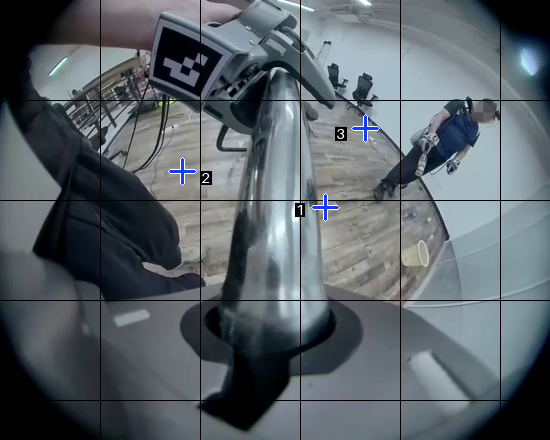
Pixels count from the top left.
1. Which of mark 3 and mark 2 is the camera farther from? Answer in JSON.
{"value": "mark 3"}
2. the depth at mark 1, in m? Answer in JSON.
{"value_m": 1.12}
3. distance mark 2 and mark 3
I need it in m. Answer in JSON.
{"value_m": 3.58}
